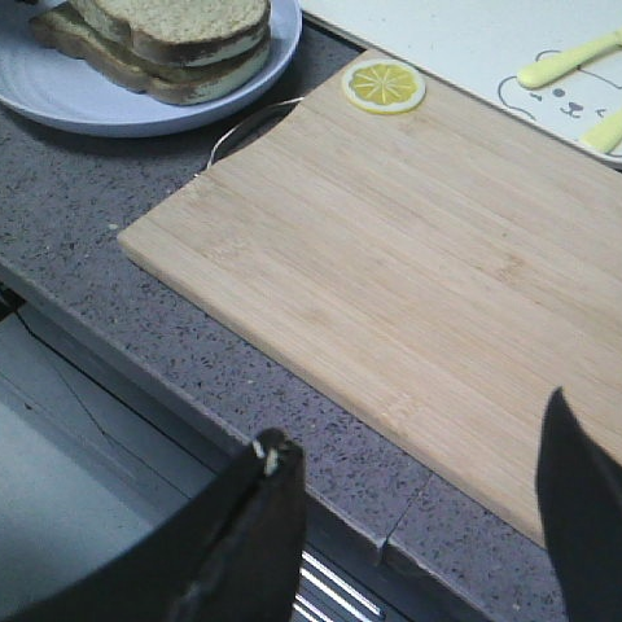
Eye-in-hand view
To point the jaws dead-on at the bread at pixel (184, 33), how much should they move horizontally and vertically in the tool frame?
144 mm to the left and 84 mm up.
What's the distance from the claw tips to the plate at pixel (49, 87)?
441 mm.
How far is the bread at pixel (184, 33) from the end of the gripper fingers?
378 mm.
